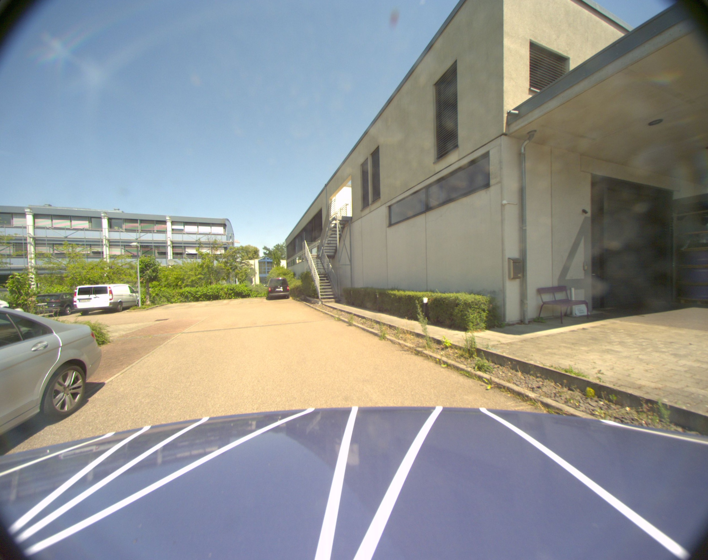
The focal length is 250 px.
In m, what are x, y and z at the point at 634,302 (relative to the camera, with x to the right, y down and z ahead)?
(10.16, 0.70, 9.06)

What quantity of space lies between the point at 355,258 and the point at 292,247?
2875 centimetres

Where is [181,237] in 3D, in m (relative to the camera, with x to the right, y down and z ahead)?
(-21.93, -5.66, 31.31)

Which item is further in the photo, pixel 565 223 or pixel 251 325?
pixel 251 325

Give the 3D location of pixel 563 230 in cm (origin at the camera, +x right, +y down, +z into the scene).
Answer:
(572, -143, 684)

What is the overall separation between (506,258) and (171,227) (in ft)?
121

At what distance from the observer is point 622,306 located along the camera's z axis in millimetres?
8826

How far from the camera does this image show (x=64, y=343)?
326 cm

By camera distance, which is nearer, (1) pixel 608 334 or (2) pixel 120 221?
(1) pixel 608 334

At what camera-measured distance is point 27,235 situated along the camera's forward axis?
26.3 metres

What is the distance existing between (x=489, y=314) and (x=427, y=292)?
10.2 feet

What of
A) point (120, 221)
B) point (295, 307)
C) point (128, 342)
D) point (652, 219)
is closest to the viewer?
point (128, 342)

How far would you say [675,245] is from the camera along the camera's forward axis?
9.36 meters

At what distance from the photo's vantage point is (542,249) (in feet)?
21.6

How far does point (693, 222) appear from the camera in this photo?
990 centimetres

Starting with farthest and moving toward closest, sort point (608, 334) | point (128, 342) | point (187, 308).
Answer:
point (187, 308)
point (128, 342)
point (608, 334)

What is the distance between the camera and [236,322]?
10961mm

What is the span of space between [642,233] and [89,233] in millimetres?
45051

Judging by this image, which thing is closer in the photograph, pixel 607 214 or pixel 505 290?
pixel 505 290

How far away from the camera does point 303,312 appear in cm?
1328

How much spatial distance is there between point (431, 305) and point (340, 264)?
11846 mm

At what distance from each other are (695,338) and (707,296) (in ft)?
20.7

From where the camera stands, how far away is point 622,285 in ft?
28.4
